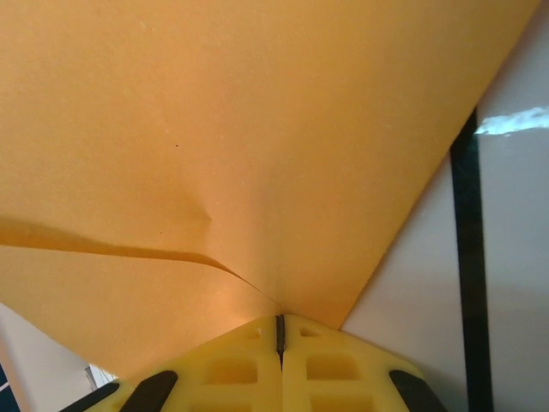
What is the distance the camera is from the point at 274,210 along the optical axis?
79mm

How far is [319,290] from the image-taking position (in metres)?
0.080

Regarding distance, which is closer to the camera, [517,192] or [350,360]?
[517,192]

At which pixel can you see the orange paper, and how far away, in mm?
[258,129], 73 mm

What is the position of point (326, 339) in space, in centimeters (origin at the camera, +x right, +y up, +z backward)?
(1.2, -2.9, -7.5)

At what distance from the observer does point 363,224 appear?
0.065 m

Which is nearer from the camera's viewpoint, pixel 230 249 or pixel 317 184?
pixel 317 184

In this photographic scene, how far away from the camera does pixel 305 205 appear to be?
0.073m

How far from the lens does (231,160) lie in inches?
3.16

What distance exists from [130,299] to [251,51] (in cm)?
8.8

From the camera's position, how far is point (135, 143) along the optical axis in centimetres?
8.9

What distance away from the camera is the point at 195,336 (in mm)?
111

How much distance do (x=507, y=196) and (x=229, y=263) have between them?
6.8cm

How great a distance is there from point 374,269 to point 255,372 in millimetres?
32

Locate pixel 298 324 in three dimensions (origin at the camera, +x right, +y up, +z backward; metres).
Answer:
(0.006, -0.028, -0.082)

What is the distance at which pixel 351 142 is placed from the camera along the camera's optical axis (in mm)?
62

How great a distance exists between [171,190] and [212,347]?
43mm

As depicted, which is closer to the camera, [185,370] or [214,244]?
[185,370]
